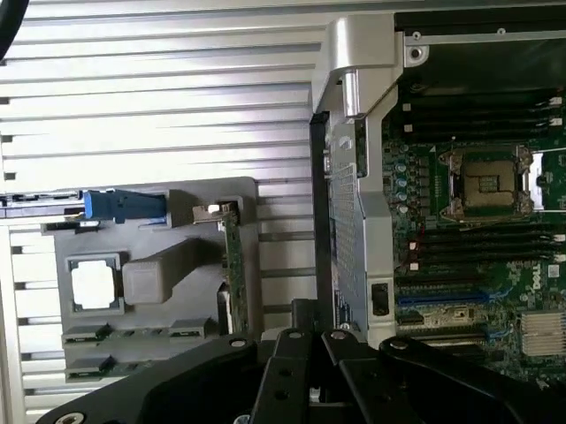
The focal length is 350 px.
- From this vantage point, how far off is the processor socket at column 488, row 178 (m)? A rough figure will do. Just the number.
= 0.36
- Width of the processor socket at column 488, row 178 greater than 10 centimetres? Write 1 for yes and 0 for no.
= 0
